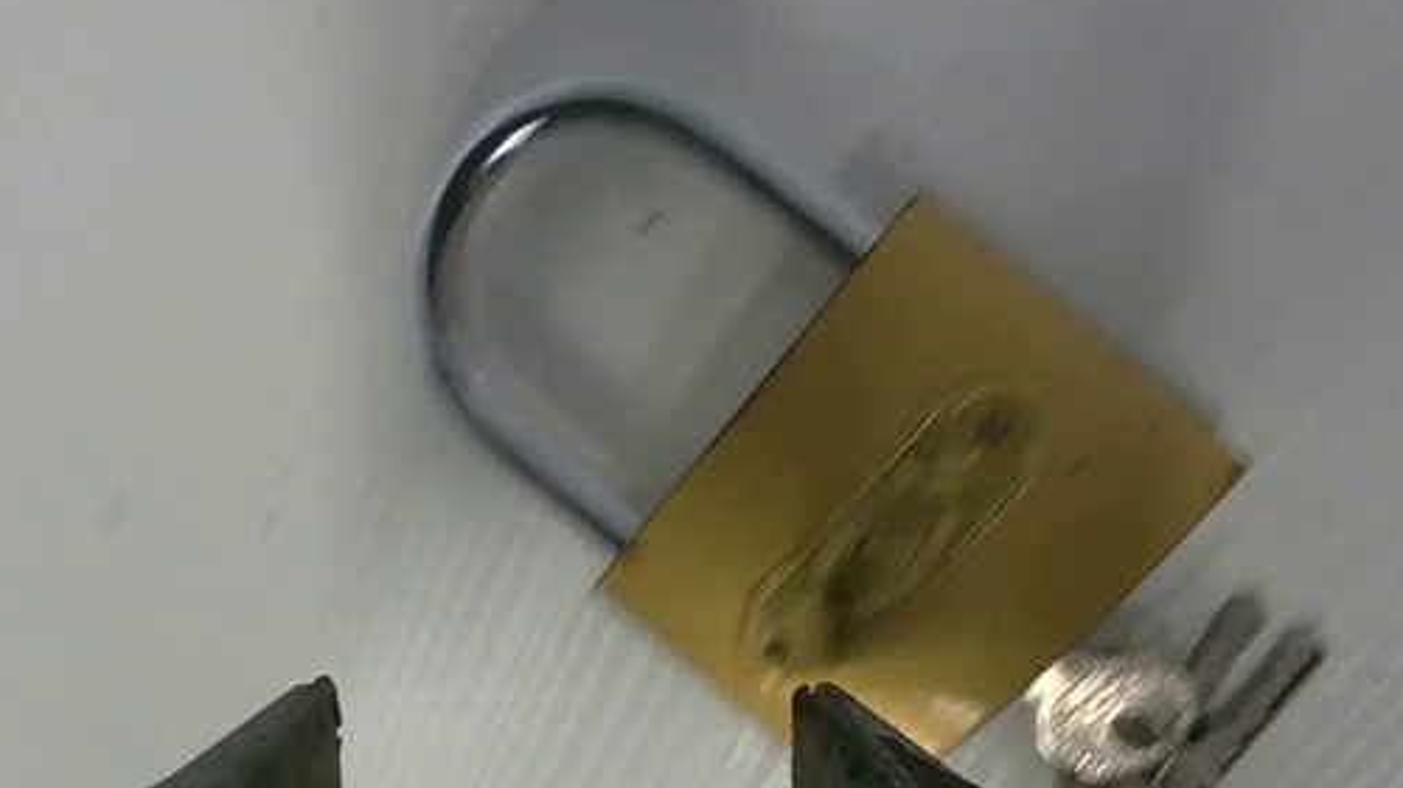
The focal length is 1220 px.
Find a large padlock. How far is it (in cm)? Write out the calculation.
Position in the image: (907, 475)
Edges: (465, 150), (1077, 643)
Apparent size = √((1077 - 465)² + (643 - 150)²) = 786 px
Physical size ≈ 10.2 cm
Depth = focal length · physical size / apparent size = 1220 · 10.2 / 786 = 15.8 cm
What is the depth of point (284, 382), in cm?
18.4
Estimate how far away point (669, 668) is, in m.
0.182
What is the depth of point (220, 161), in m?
0.175
